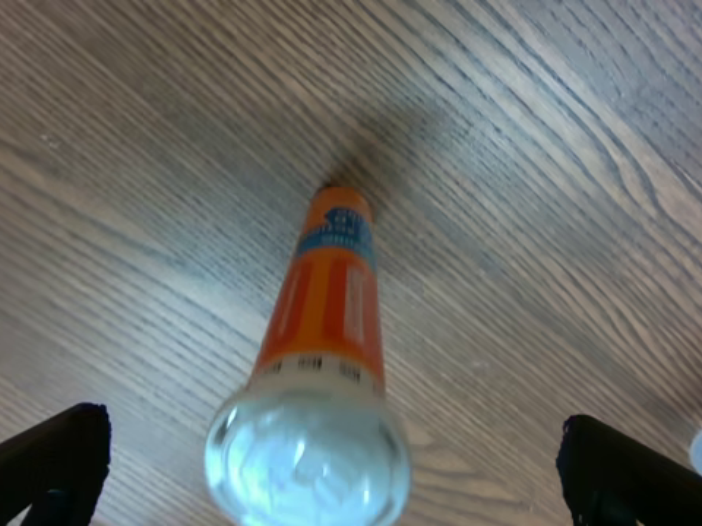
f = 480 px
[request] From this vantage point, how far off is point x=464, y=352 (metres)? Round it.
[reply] ~0.22 metres
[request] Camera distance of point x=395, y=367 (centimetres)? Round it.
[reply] ~23 centimetres
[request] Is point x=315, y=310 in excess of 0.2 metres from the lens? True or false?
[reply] false
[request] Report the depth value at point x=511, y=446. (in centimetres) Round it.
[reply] ~25 centimetres
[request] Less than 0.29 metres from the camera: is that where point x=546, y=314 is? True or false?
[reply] true
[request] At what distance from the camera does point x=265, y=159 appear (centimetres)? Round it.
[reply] ~19 centimetres
